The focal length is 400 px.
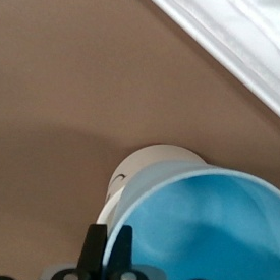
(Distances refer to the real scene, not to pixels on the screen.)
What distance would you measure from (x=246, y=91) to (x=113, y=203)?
150 millimetres

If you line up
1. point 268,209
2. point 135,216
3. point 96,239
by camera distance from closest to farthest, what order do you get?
point 96,239 → point 268,209 → point 135,216

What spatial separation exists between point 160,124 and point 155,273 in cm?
17.3

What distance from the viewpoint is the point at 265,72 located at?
0.297 m

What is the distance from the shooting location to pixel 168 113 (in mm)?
306

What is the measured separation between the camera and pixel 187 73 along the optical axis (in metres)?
0.300

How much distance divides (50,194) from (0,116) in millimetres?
73

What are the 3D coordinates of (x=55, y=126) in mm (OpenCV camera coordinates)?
(-66, -11, 307)

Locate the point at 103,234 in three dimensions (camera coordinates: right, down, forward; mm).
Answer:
(-14, 36, 153)

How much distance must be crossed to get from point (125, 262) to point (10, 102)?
0.204 m

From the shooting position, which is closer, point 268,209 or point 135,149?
point 268,209

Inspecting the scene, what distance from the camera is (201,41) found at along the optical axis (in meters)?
0.289

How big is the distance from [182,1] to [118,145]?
0.119m

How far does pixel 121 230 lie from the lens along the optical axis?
15.8cm

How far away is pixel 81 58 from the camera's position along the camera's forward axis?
0.970 feet

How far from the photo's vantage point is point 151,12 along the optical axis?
0.289 metres

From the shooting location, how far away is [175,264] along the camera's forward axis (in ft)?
0.705

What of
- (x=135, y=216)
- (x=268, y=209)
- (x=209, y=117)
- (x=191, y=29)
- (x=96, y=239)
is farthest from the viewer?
(x=209, y=117)

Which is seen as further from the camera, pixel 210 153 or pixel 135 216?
pixel 210 153

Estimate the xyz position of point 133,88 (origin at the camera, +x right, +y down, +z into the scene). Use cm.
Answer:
(-0.5, -4.0, 30.1)

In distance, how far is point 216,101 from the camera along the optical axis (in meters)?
0.305

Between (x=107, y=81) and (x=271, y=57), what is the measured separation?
125 mm

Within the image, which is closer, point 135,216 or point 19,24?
point 135,216
